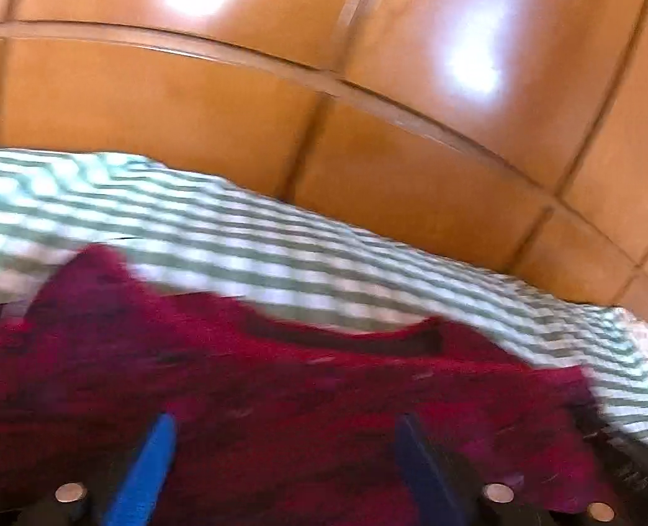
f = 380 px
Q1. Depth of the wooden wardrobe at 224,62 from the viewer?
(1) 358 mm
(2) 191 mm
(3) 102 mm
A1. (1) 358 mm

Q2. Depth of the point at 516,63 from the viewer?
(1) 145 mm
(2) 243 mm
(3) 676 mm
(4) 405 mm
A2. (4) 405 mm

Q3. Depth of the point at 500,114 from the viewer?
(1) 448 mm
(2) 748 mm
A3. (1) 448 mm

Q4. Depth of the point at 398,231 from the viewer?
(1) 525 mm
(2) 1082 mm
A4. (1) 525 mm

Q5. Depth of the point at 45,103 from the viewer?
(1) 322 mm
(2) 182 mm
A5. (1) 322 mm

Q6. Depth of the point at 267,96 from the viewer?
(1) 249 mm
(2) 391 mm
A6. (2) 391 mm

